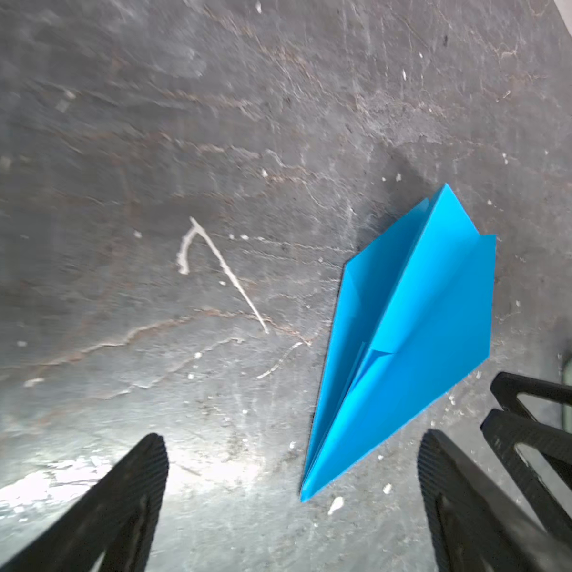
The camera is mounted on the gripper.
In the direction the gripper is pointing, how far off is the bright blue paper plane located at (411, 334)?
[a] 53 mm
[b] 106 mm
[b] 106 mm
Does the ray from the fingers go within 40 mm of the bright blue paper plane located at (411, 334)?
[a] No
[b] Yes
[a] No
